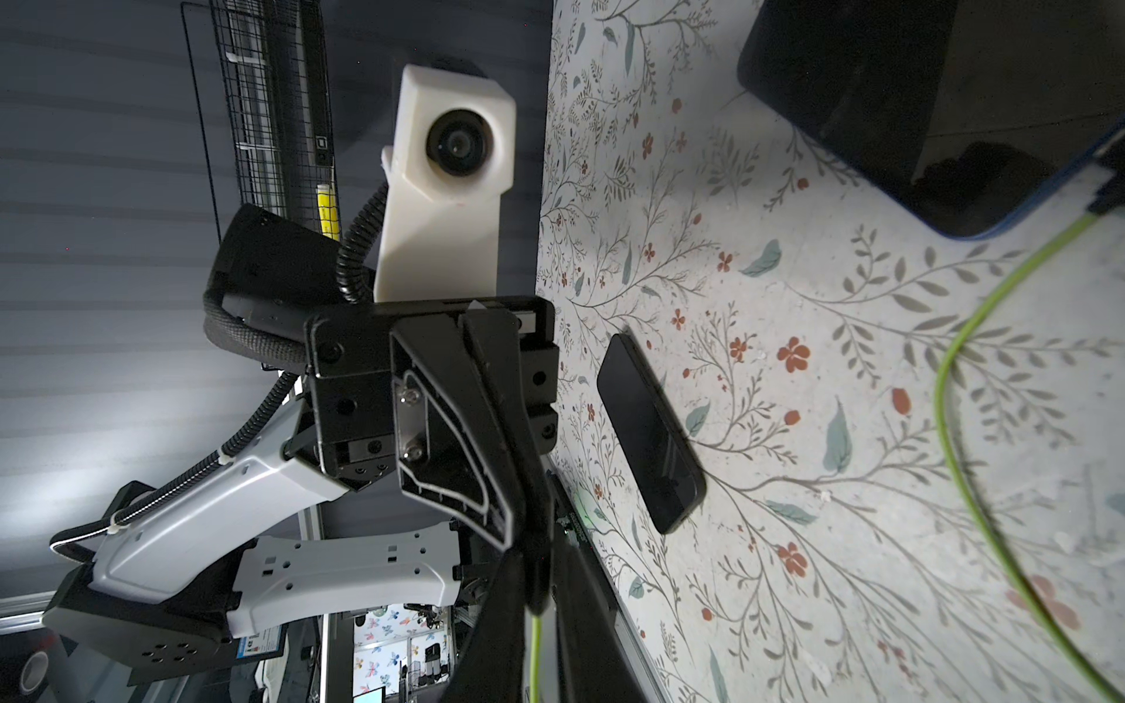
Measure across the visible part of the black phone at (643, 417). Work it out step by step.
Physical size ≈ 14.7 cm
Opposite edges: (610, 339), (686, 516)
Size in the image = √((686 - 610)² + (516 - 339)²) = 193 px
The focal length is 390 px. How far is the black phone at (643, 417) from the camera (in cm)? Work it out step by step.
Distance = focal length · physical size / size in the image = 390 · 14.7 / 193 = 29.7 cm
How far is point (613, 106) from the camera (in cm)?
36.6
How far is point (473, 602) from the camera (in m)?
0.401
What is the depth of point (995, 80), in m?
0.122
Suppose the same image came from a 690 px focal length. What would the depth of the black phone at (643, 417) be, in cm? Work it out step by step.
Distance = focal length · physical size / size in the image = 690 · 14.7 / 193 = 52.6 cm
